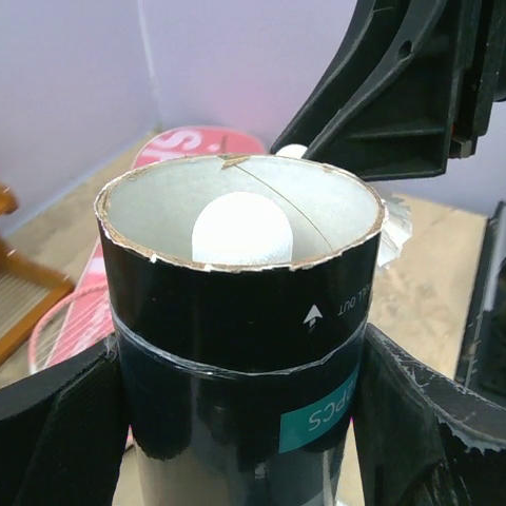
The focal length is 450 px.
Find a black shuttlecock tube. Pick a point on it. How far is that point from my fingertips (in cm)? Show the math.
Where the fingertips would meet: pixel (254, 334), depth ≈ 14.8 cm
Black shuttlecock tube: pixel (239, 334), depth ≈ 8.8 cm
Ahead = object depth - fingertip depth = 8.8 - 14.8 = -6.0 cm
Right of the fingertips ≈ 0.0 cm
Down from the fingertips ≈ -1.0 cm
Straight-line distance = sqrt(ahead^2 + right^2 + down^2) = sqrt((-6.0)^2 + 0.0^2 + (-1.0)^2) = 6.1 cm
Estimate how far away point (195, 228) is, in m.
0.114
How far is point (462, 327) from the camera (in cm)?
60.2
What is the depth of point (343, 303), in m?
0.095
